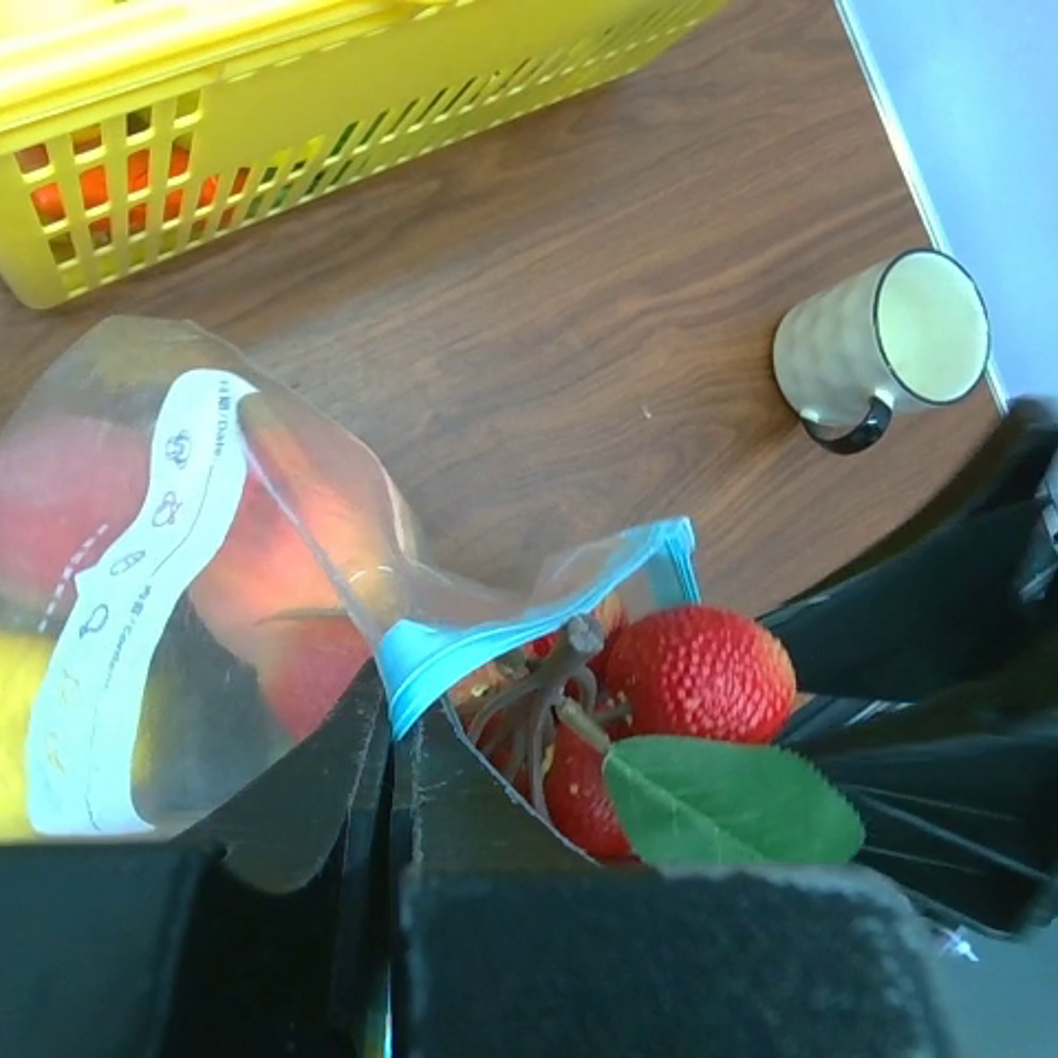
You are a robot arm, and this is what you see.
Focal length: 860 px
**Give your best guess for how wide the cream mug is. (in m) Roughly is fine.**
0.08 m

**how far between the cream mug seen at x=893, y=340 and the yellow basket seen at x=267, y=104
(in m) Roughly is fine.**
0.36 m

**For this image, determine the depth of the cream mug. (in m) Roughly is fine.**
0.47 m

